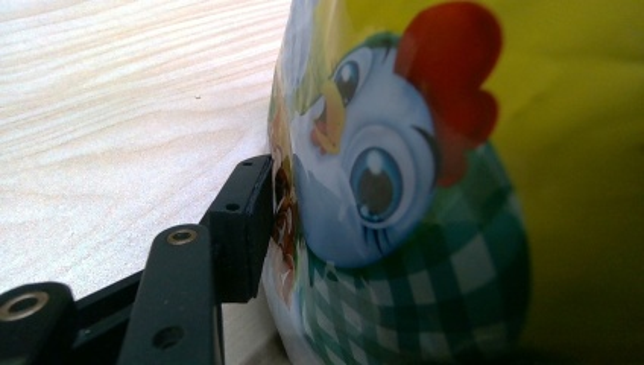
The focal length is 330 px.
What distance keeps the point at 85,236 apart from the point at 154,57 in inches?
3.77

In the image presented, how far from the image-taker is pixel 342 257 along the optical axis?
0.063 m

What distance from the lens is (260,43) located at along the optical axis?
0.190 metres

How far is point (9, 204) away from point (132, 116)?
0.052m

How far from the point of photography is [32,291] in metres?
0.055

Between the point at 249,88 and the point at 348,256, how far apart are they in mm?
128

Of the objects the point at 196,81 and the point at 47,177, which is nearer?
the point at 47,177

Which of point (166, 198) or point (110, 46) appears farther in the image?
point (110, 46)

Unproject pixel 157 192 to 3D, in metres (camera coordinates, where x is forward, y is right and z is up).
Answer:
(0.121, -0.061, -0.004)

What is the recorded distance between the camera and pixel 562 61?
0.121ft

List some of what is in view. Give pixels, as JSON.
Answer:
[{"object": "pouch", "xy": [424, 189]}]

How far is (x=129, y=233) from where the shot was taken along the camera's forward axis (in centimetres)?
11.0

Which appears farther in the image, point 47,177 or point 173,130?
point 173,130

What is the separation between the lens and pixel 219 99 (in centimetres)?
15.6

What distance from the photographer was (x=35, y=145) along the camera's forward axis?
0.389 ft

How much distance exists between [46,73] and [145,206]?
0.079 meters

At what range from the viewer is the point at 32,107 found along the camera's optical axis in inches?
5.00

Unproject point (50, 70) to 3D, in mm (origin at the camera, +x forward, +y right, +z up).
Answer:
(139, -115, 48)
